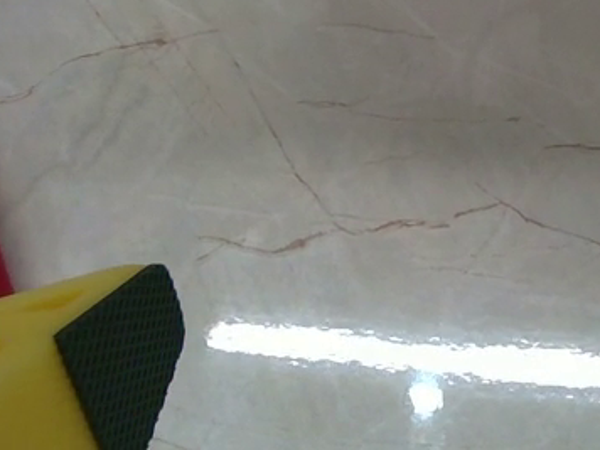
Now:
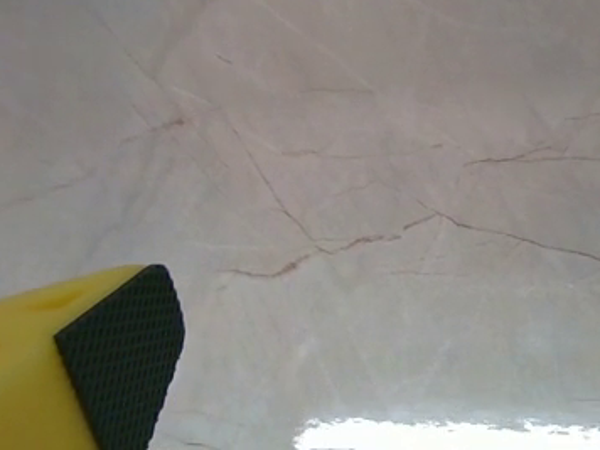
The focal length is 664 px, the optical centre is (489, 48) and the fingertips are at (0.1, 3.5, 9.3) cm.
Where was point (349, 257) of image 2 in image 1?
[377, 241]
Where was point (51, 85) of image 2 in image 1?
out of view
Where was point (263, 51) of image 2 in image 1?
out of view
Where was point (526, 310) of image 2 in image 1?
out of view
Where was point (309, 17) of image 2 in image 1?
out of view
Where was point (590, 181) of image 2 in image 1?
out of view
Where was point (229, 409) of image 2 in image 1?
[202, 403]
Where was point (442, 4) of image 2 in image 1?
out of view
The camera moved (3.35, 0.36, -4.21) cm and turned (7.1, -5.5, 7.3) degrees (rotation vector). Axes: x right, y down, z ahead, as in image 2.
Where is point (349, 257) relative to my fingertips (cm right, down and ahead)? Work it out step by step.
Match in image 1: (377, 241)
Lens distortion: small
Corrected for the turn = (377, 241) rotated by (-7.1, 5.5, -7.3) degrees = (470, 341)
Shift in x = 470 − 349 = 121 px
Pixels from centre = 470 − 489 = -19 px
Depth = (focal length × move right − pixels from centre × move ahead) / shift = (664 × 3.35 − (-19) × (-4.21)) / 121 = (2224.4 − 79.99) / 121 = 2144.41 / 121 = 17.7 cm
Right of the camera = (x − centre x) × depth / focal length = (349 − 489) × 17.7 / 664 = -3.7 cm
Down from the camera = (y − centre y) × depth / focal length = (257 − 48) × 17.7 / 664 = 5.6 cm
From the fingertips = (right, down, depth) − fingertips = (-3.7, 5.6, 17.7) − (0.1, 3.5, 9.3) = (-3.8, 2.1, 8.4) cm
Is that point where the fingertips would close? no
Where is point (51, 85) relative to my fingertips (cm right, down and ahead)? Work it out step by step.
Match in image 1: out of view, so can't triangulate
Depth by eye ≈ 20.6 cm
Right of the camera = (x − centre x) × depth / focal length = (51 − 489) × 20.6 / 664 = -13.6 cm
Down from the camera = (y − centre y) × depth / focal length = (85 − 48) × 20.6 / 664 = 1.1 cm
From the fingertips = (right, down, depth) − fingertips = (-13.6, 1.1, 20.6) − (0.1, 3.5, 9.3) = (-13.7, -2.4, 11.3) cm
Is that point where the fingertips would close? no
